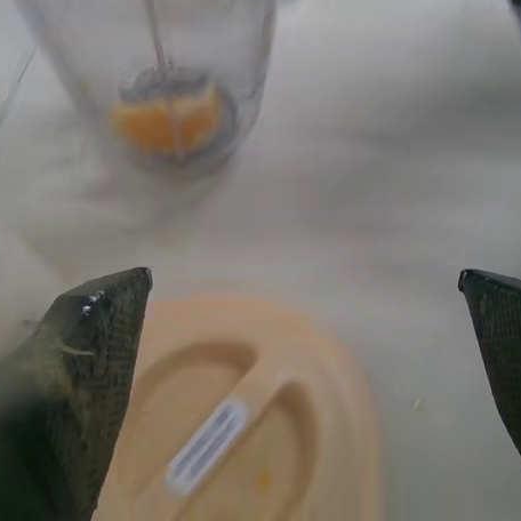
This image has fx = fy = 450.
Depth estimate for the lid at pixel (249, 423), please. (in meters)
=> Looking through the camera, the lid at pixel (249, 423) is about 0.166 m away.
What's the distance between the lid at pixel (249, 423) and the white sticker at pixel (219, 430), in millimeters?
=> The Euclidean distance from the lid at pixel (249, 423) to the white sticker at pixel (219, 430) measures 11 mm.
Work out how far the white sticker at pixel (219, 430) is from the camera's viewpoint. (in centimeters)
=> The camera is separated from the white sticker at pixel (219, 430) by 16.5 cm.
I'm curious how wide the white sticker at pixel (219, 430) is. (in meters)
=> In reality, the white sticker at pixel (219, 430) is 0.012 m wide.
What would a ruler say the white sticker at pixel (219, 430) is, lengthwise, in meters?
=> The actual length of the white sticker at pixel (219, 430) is close to 0.038 m.
